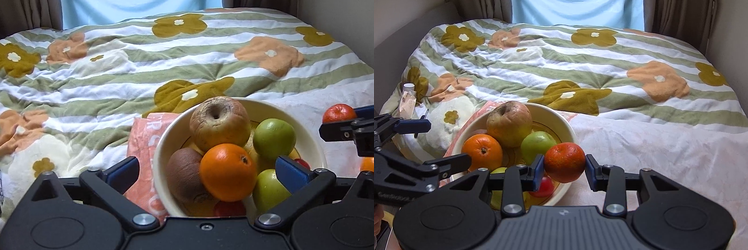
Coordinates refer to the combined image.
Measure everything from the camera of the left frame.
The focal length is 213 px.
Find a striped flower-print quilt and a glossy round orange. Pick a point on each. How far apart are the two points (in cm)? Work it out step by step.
Striped flower-print quilt: at (154, 60), depth ≈ 78.4 cm
Glossy round orange: at (228, 172), depth ≈ 17.8 cm
Gap in the image plane ≈ 32.8 cm
Depth gap = 78.4 - 17.8 = 60.6 cm
Distance = sqrt(gap in the image plane^2 + depth gap^2) = sqrt(32.8^2 + 60.6^2) = 68.9 cm
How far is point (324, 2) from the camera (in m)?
1.068
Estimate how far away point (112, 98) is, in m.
0.635
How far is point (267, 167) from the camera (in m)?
0.245
